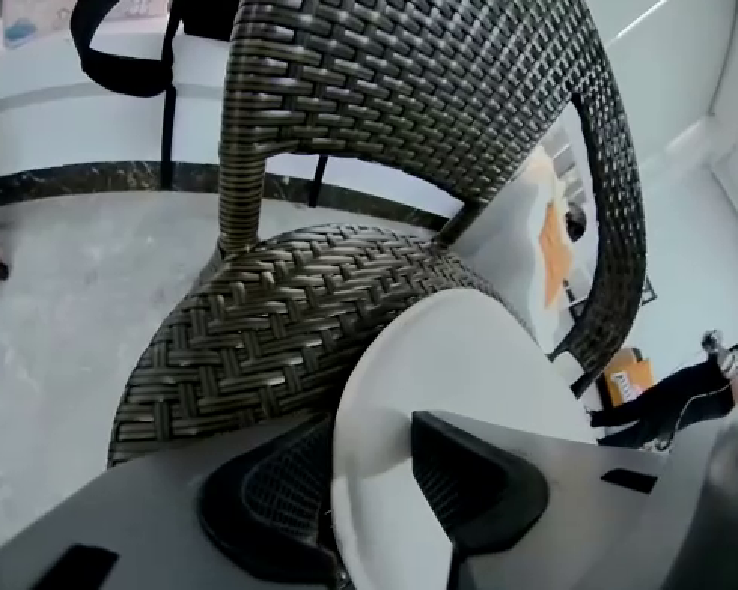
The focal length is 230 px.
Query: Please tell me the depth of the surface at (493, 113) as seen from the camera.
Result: 5.4 in
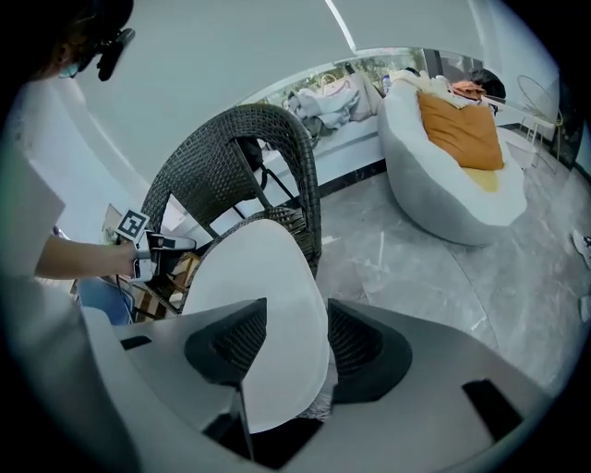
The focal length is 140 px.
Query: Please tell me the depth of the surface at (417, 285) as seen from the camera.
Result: 15.4 in
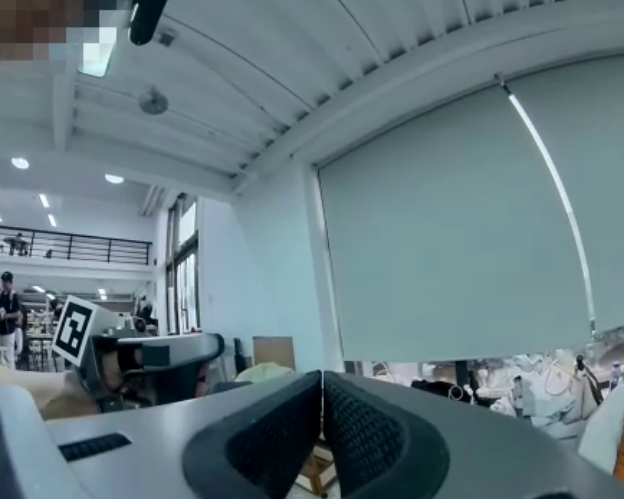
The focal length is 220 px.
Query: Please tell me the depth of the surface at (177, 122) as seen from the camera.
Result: 64.7 in
